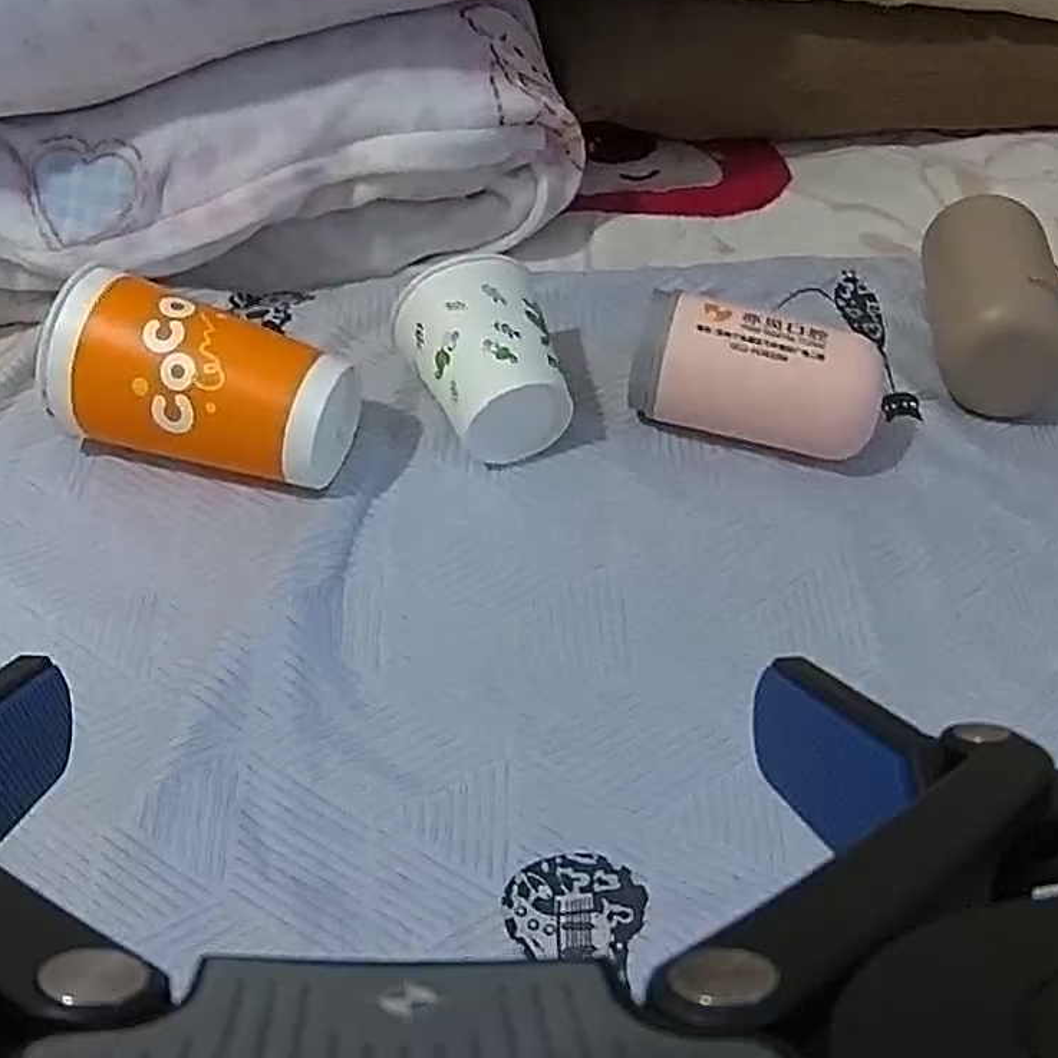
object width the pink cup at 762,375 (meters):
0.063
the taupe cup at 999,326 depth from viewpoint (meters):
0.455
the small white leaf-print cup at 484,375 span across (meters):
0.062
the small white leaf-print cup at 484,375 longest dimension (meters):
0.101
measured distance the light blue cloth at 533,653 to the taupe cup at 999,326 (meters):
0.274
viewer distance to the orange CoCo cup at 200,398 (meters):
0.464
